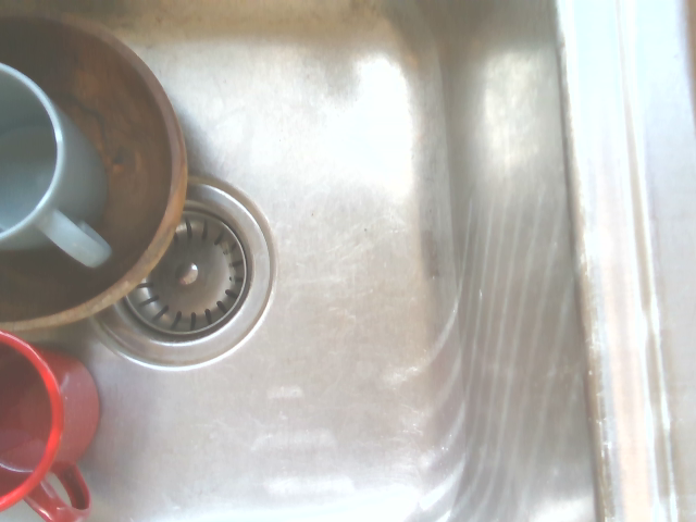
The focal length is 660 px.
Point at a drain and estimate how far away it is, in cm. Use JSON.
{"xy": [191, 293], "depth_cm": 40.5}
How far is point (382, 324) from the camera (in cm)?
40.0
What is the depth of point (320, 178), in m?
0.405
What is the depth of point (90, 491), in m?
0.394
